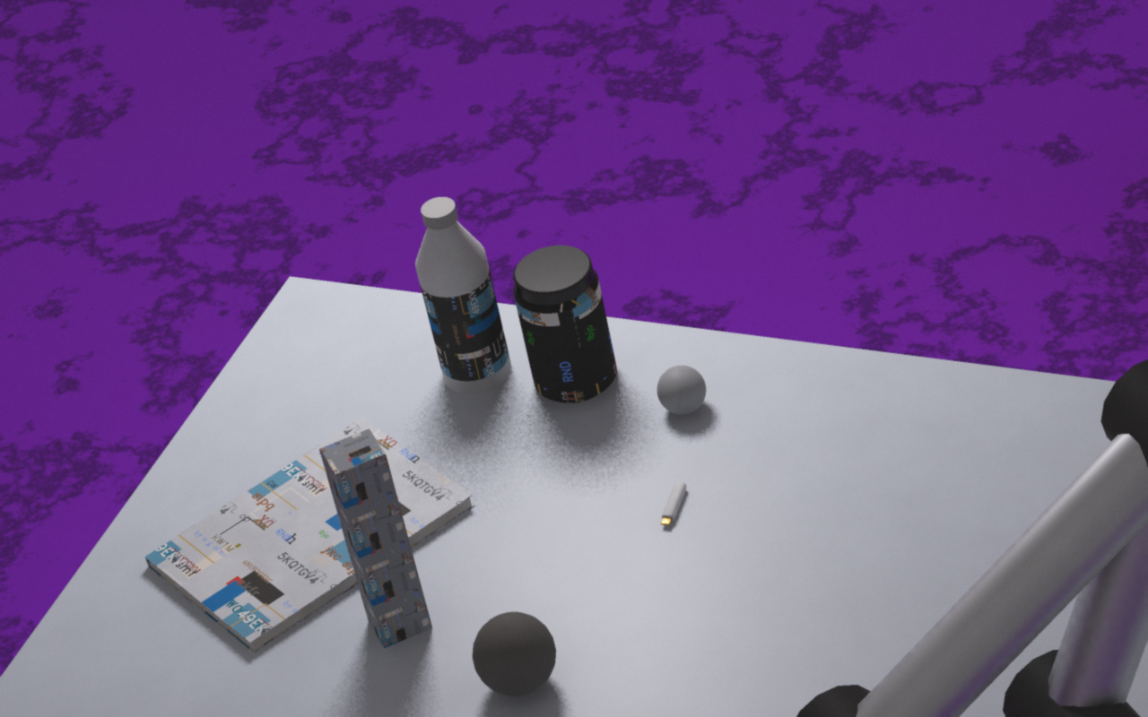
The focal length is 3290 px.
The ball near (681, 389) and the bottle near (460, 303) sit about 0.21 m from each other.
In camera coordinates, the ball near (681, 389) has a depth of 2.83 m.
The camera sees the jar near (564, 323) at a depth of 2.83 m.
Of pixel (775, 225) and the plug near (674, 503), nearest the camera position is the plug near (674, 503).
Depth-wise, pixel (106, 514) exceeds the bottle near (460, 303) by 1.49 m.
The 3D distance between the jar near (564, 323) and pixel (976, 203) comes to 1.84 m.
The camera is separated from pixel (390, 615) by 2.67 m.
